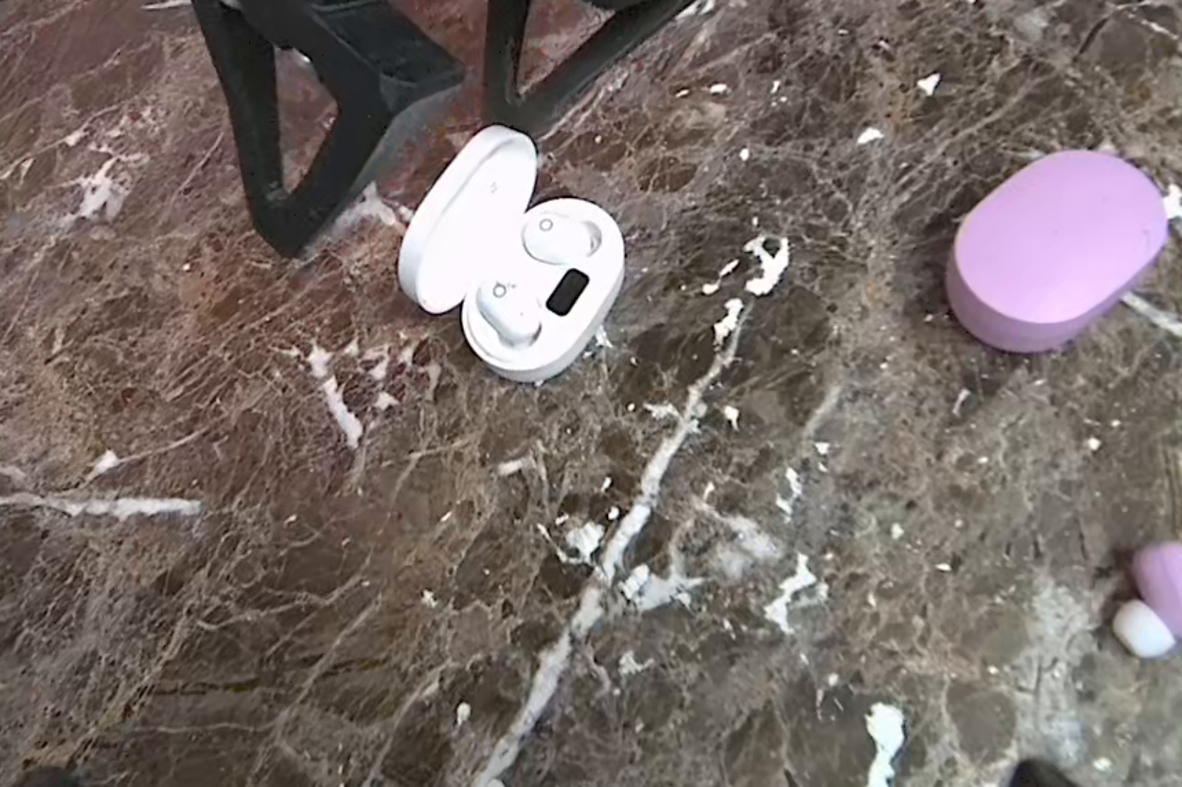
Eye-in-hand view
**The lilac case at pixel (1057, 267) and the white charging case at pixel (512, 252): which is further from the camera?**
the white charging case

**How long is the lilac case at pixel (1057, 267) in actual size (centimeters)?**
6.4cm

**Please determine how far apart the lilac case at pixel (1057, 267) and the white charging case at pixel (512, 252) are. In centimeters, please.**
15.3cm

